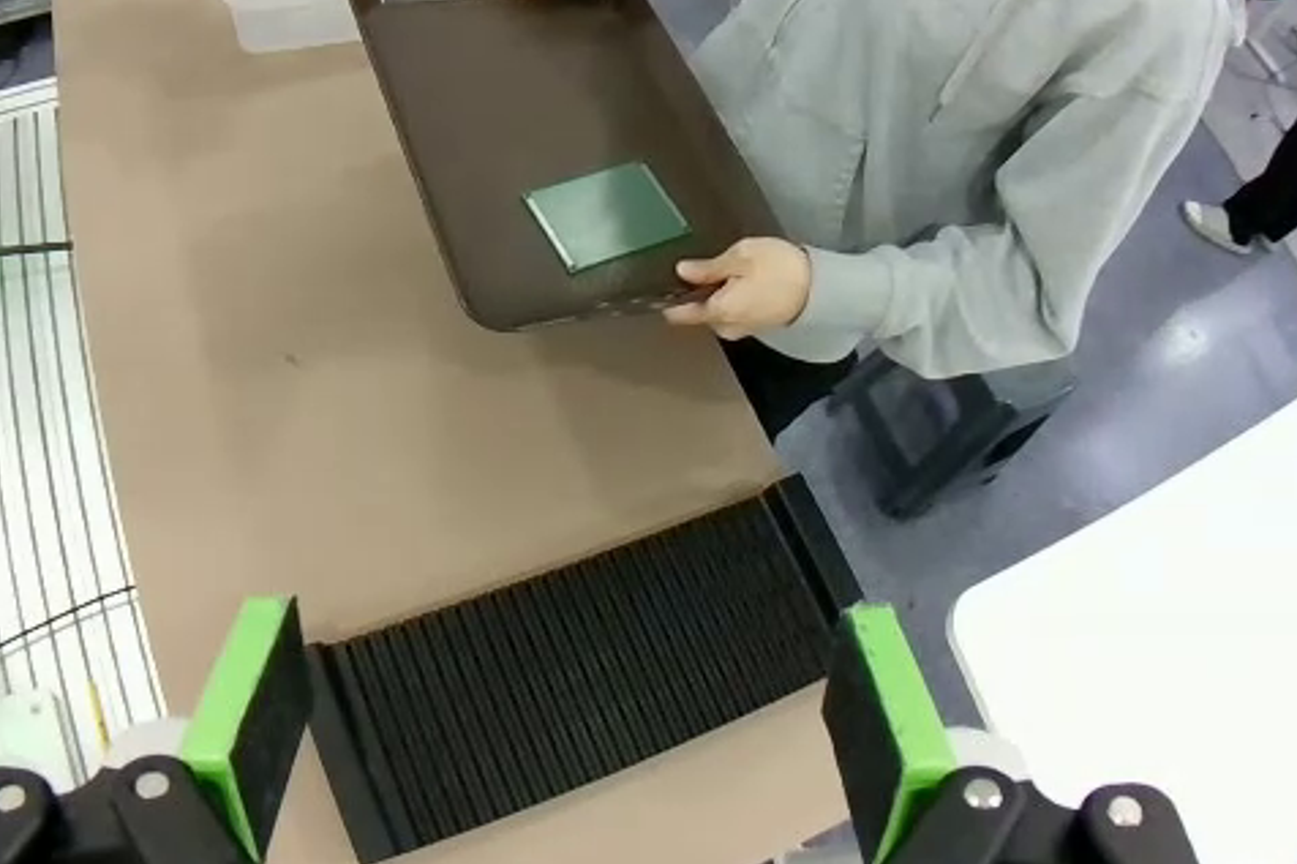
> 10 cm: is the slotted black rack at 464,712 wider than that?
yes
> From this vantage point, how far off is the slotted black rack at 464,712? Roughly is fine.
The depth is 74 cm.
